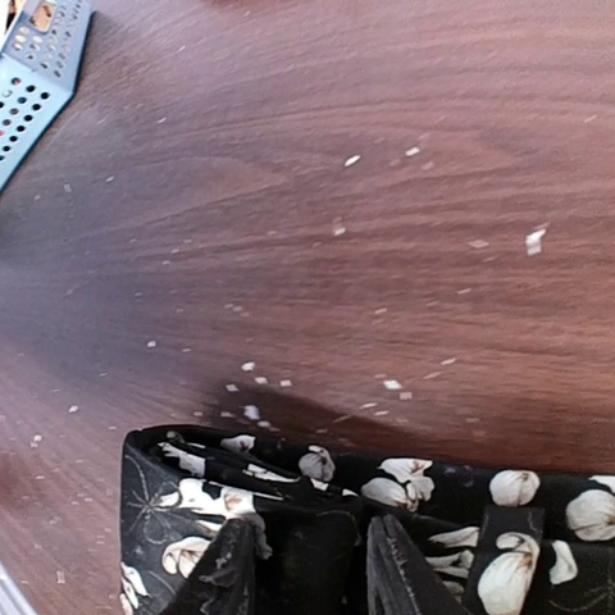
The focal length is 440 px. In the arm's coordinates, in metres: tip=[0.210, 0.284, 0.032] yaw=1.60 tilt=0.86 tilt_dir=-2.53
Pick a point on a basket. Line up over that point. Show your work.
Basket: pixel (31, 80)
Where the gripper would land: (310, 538)
Gap right in the picture ≈ -0.248 m
Gap up in the picture ≈ 0.286 m
Picture right, in the arm's axes = (cos(yaw), sin(yaw)) = (cos(1.60), sin(1.60)) = (-0.029, 1.000)
Picture up, in the arm's axes = (-sin(yaw), cos(yaw)) = (-1.000, -0.029)
Move = gap right × picture right + gap up × picture up = -0.248 × (-0.029, 1.000) + 0.286 × (-1.000, -0.029) = (-0.279, -0.256) m
New position = tip + move = (0.210, 0.284) + (-0.279, -0.256) = (-0.069, 0.028) m
Distance to move = √((-0.279)² + (-0.256)²) = 0.379 m
Lined up already (within 0.02 m)? 0.379 ≥ 0.02, so no
